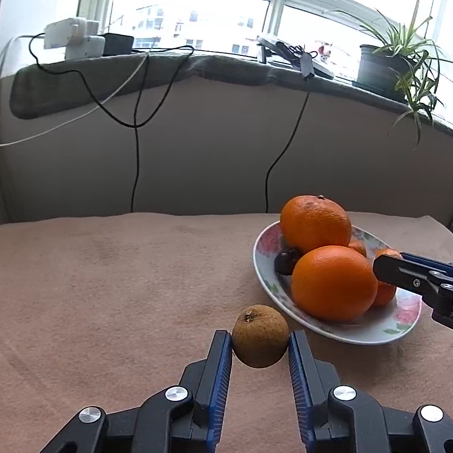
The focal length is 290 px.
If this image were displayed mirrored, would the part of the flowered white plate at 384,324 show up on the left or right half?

left

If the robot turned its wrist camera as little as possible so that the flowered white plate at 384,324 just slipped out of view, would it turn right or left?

left

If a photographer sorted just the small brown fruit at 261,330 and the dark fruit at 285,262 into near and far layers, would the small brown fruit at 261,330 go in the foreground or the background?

the foreground

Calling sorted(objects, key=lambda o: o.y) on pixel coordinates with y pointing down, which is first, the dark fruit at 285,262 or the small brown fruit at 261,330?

the dark fruit

